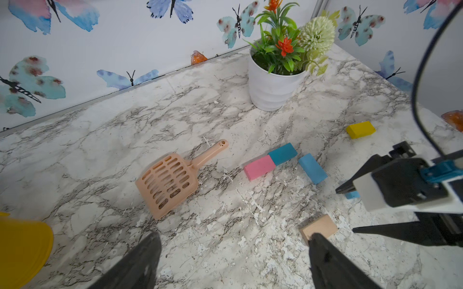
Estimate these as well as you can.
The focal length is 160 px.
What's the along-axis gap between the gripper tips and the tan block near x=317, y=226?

Around 13.6cm

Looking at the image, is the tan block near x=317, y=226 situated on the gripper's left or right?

Right

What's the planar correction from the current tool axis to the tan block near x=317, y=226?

Right by 15.0cm, down by 16.1cm

